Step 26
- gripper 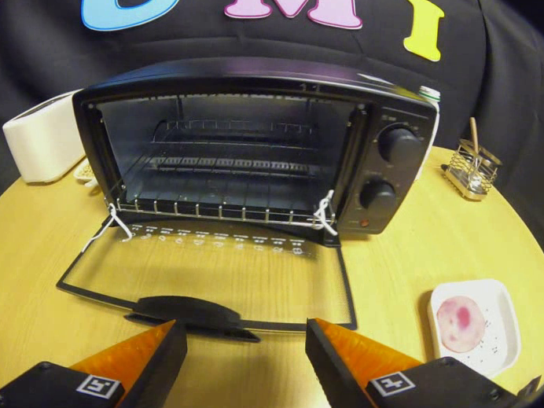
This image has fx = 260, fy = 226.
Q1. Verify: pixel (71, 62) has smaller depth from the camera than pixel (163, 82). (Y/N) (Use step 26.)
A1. N

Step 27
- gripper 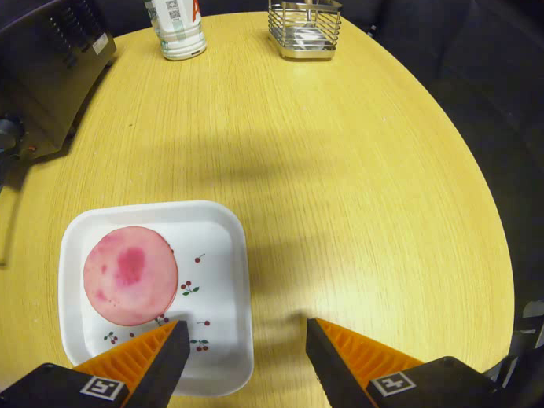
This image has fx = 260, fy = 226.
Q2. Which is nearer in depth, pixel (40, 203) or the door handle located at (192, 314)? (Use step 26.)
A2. the door handle located at (192, 314)

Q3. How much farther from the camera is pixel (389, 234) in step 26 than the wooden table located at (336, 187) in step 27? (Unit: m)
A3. 0.112m

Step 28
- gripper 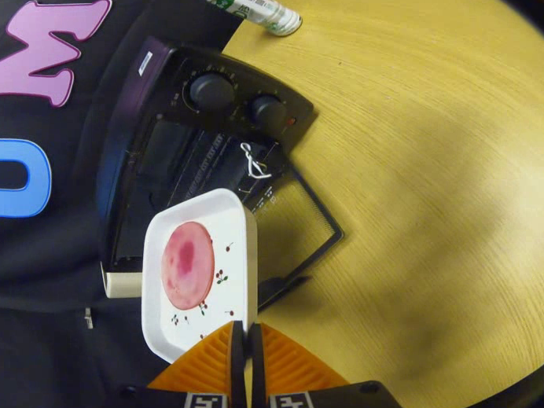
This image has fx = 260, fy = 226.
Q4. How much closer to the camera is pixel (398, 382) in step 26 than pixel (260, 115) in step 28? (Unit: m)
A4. 0.168m

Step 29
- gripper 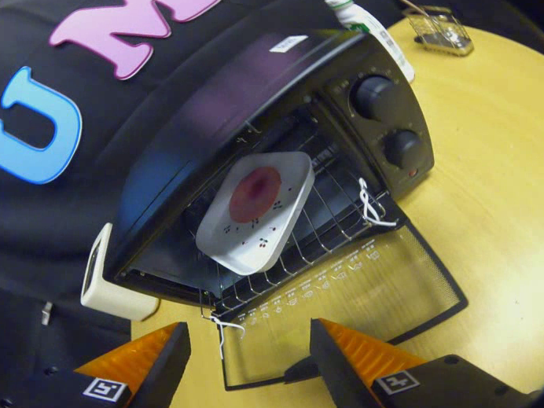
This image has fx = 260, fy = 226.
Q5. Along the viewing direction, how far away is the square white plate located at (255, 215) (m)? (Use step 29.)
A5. roughly 0.279m

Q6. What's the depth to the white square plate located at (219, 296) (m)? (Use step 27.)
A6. roughly 0.168m

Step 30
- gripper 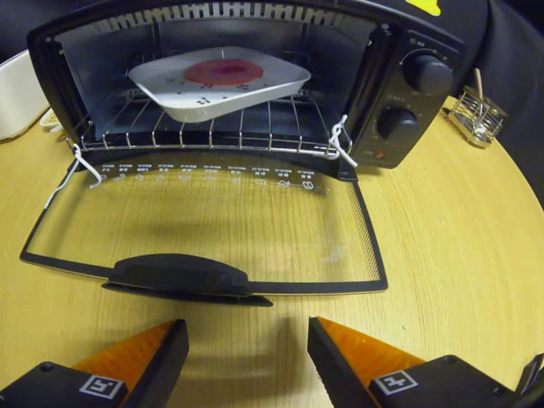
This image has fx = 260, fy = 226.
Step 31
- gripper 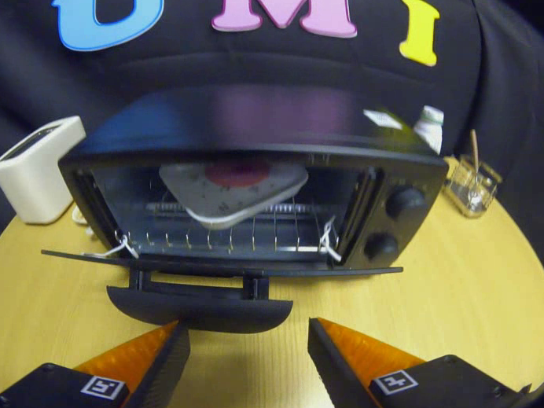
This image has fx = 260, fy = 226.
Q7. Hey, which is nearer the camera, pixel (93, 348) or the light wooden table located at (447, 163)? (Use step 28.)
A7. the light wooden table located at (447, 163)

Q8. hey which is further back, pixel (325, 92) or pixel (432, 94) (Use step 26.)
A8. pixel (432, 94)

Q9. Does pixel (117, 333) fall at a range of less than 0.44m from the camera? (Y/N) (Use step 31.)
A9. Y

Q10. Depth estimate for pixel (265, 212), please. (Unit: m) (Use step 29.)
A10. roughly 0.271m

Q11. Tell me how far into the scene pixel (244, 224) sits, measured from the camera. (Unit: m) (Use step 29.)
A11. roughly 0.281m

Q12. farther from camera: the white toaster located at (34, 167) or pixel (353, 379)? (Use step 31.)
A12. the white toaster located at (34, 167)

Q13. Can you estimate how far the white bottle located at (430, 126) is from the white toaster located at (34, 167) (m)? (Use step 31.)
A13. roughly 0.676m

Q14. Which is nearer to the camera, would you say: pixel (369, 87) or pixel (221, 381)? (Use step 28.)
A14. pixel (221, 381)

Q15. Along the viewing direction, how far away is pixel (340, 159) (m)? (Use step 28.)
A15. roughly 0.275m

